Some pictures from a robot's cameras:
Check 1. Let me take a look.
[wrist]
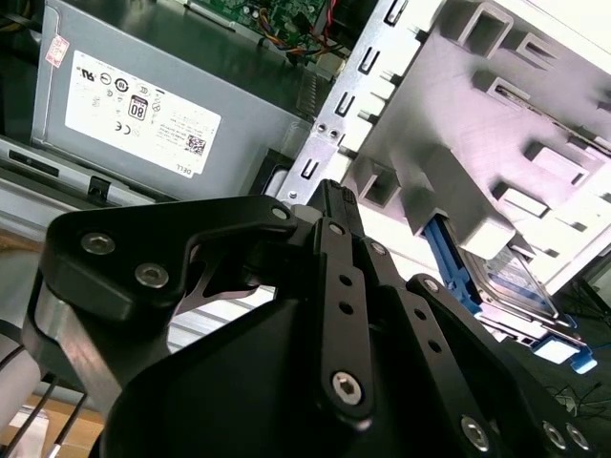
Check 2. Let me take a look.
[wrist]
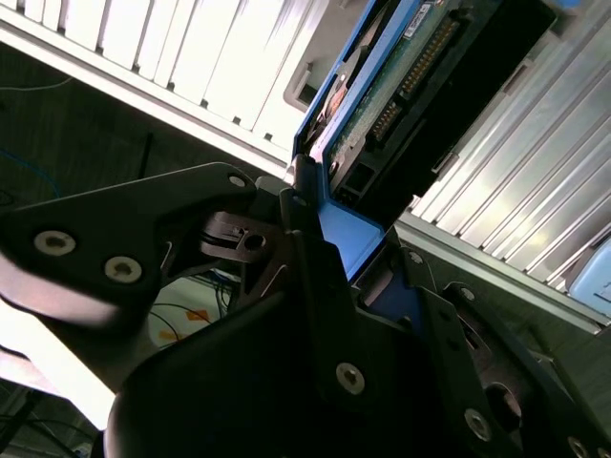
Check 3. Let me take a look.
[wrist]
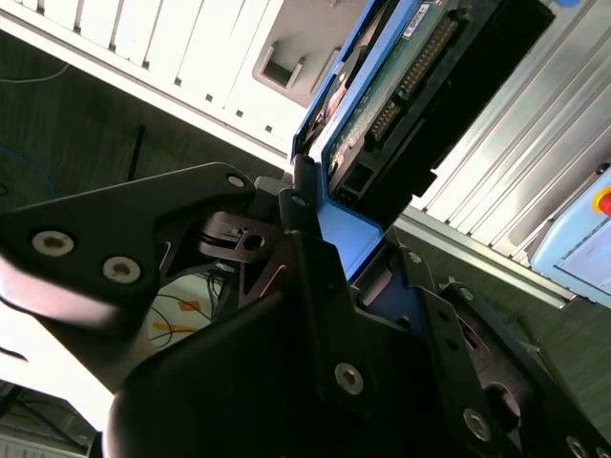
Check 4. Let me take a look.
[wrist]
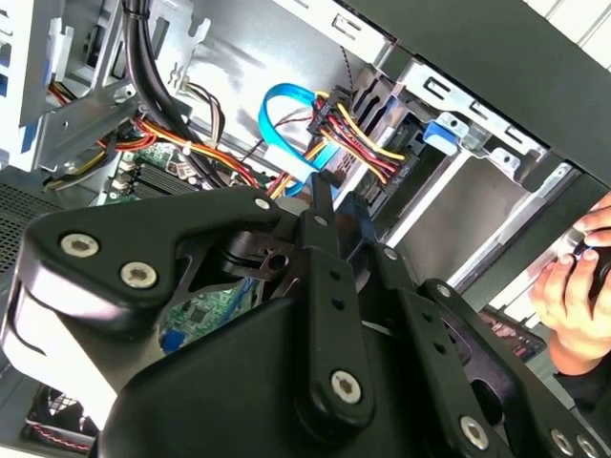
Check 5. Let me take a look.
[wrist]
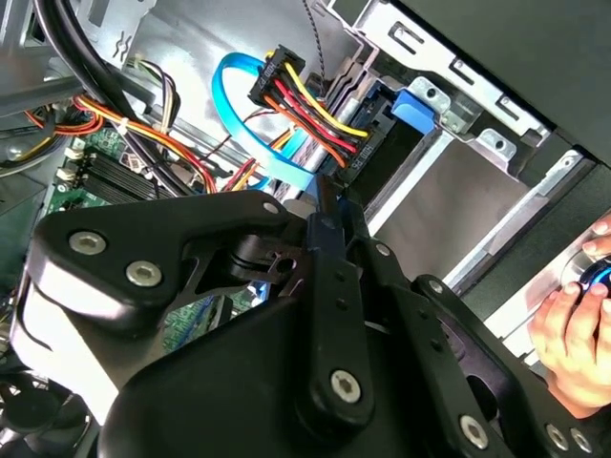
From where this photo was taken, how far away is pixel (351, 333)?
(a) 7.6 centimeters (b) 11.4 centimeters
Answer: a
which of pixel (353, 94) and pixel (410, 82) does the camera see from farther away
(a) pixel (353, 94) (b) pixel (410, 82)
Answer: a
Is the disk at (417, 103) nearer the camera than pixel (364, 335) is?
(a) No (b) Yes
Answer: a
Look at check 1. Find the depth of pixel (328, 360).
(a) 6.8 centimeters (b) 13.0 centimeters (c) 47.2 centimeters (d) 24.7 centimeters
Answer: a
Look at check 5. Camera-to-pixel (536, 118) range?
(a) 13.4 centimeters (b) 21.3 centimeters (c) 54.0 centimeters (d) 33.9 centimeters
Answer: a
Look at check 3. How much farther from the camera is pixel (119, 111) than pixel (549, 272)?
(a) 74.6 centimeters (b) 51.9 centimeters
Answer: a
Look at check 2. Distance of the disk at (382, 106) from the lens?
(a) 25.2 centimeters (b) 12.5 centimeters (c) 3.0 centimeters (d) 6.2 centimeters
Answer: b
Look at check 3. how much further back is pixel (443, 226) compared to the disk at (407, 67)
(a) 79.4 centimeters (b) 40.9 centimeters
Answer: b
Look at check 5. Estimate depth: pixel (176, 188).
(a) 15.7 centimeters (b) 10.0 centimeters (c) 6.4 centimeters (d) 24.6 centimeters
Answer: d
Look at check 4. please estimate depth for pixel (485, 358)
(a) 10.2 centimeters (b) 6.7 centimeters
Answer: a
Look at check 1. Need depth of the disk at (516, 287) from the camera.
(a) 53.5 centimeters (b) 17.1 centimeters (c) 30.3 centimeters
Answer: c
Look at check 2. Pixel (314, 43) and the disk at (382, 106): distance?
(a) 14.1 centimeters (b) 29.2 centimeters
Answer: b
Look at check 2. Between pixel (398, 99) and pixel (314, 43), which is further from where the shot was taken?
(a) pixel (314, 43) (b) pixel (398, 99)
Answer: a
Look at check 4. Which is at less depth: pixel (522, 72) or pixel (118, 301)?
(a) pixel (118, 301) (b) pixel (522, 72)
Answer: a
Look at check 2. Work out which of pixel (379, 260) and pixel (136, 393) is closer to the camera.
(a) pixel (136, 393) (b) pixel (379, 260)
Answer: a
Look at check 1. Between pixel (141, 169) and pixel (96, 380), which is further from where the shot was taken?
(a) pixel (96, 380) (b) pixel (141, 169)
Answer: b
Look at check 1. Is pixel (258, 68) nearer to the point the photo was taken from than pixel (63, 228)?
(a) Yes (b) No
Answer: b
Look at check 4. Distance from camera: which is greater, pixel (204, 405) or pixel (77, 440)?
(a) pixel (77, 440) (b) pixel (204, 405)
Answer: a
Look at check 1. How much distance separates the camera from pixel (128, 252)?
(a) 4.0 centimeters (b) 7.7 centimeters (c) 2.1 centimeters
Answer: b
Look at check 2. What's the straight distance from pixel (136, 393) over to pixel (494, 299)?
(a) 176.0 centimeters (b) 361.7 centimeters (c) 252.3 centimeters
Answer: a
